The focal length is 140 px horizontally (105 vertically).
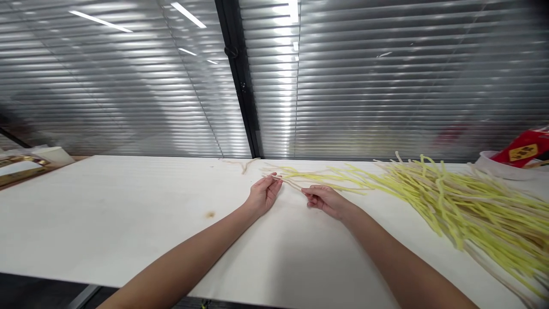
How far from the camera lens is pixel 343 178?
44.0cm

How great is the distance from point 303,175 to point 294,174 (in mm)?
30

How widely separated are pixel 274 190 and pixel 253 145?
27.1cm

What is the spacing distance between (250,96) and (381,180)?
54.3 centimetres

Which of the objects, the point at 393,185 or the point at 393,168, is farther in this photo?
the point at 393,168

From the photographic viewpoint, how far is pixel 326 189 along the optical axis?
1.121 ft

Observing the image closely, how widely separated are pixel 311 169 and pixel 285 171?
0.316ft

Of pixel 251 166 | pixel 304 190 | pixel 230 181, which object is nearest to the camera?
pixel 304 190

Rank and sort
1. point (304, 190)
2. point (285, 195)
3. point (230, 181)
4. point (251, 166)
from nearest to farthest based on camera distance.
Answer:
point (304, 190), point (285, 195), point (230, 181), point (251, 166)

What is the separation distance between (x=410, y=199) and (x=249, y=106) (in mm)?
578

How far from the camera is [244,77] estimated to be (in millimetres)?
385

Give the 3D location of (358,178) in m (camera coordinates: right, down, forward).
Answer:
(0.254, 0.109, 0.437)

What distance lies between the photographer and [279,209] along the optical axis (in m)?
0.349

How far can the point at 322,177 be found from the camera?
448mm

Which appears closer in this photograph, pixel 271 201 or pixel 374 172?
pixel 271 201

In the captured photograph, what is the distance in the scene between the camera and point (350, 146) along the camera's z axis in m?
0.657

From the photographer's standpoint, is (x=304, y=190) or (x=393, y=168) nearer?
(x=304, y=190)

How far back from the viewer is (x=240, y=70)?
372 mm

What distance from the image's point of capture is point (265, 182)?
1.084 ft

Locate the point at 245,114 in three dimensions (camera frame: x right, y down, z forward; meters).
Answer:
(-0.115, -0.173, 0.453)

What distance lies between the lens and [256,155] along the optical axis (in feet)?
1.893

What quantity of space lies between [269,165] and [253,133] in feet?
0.567

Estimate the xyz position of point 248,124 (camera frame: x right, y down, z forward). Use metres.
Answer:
(-0.111, -0.134, 0.477)
